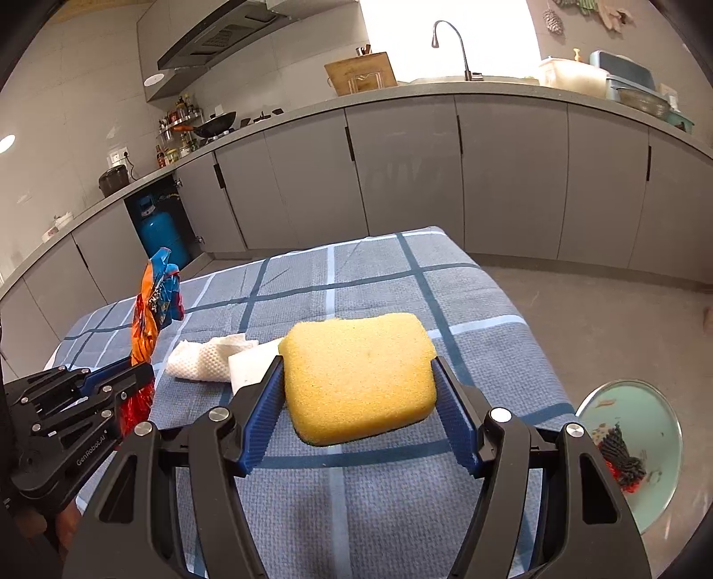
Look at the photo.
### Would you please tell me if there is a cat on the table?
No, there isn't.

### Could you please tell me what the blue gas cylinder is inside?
The blue gas cylinder is inside an open cabinet under the counter.

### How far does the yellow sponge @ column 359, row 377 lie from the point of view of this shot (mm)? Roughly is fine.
103 mm

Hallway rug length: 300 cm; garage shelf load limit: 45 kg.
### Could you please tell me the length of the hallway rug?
300 cm

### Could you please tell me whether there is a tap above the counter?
Yes, there is a curved tap above the counter.

